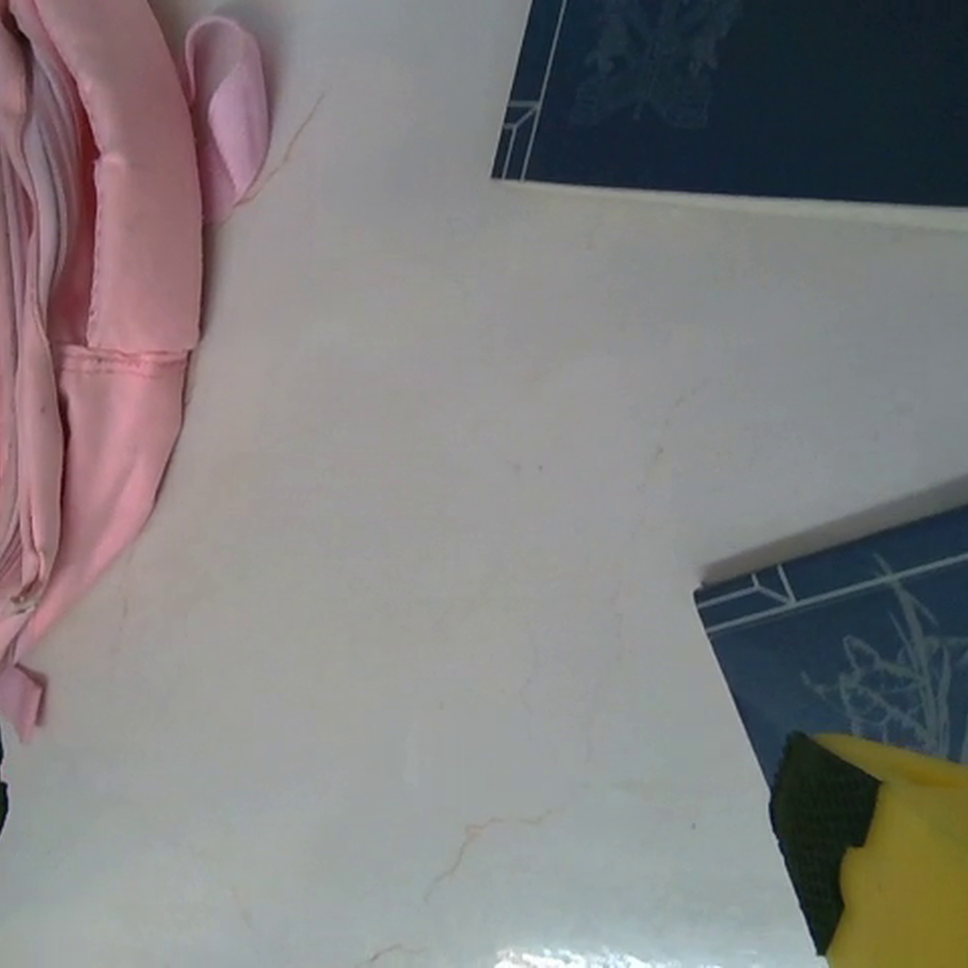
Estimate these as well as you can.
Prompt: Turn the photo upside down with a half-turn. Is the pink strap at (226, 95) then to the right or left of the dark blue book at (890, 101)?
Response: right

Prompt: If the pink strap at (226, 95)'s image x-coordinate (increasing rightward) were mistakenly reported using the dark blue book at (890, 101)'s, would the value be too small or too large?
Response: too large

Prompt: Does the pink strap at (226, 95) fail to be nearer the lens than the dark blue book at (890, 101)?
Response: yes

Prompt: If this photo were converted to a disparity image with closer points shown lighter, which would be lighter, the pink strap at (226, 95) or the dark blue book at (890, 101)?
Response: the dark blue book

